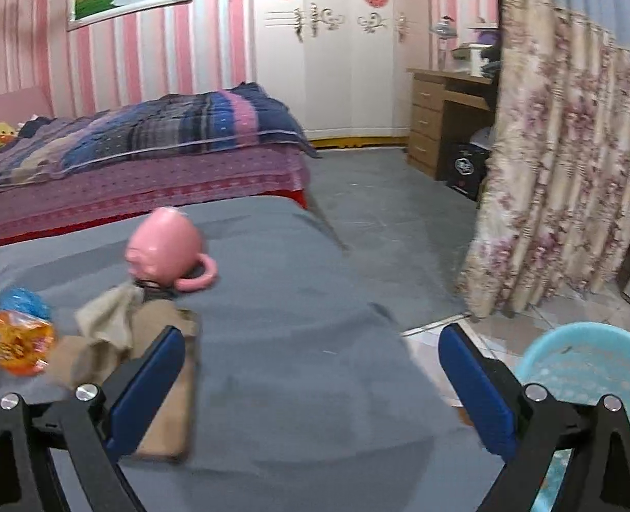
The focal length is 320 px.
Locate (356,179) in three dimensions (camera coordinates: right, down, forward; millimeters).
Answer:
(271, -487, 1990)

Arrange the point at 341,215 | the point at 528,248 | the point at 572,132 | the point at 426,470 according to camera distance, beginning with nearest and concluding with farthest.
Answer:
the point at 426,470, the point at 572,132, the point at 528,248, the point at 341,215

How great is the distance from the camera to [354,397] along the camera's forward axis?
0.219 meters

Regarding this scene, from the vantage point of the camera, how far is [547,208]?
0.687 meters

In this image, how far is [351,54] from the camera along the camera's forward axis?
2.213 meters

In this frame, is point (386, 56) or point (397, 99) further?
point (397, 99)

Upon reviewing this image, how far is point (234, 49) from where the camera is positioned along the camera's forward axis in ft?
8.038

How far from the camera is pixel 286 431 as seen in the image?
0.642 feet

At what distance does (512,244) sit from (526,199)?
12.9 centimetres

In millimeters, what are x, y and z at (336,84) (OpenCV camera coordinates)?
(185, -1402, 2326)

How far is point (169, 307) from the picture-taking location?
25.8cm

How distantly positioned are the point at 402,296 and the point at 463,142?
4.402 feet

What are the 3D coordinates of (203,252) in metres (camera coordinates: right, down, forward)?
(-0.137, -0.003, 0.374)

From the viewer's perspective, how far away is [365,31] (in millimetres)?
2120

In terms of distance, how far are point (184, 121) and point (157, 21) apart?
213.5cm

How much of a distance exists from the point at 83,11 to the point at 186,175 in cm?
272.1

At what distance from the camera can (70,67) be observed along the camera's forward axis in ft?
6.535

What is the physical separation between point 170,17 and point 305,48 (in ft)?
4.569

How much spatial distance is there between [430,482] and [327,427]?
83mm

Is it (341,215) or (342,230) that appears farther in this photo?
(341,215)

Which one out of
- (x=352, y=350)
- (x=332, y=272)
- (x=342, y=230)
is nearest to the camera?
(x=352, y=350)

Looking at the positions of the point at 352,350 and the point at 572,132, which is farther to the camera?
the point at 572,132

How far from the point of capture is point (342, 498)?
0.154 metres
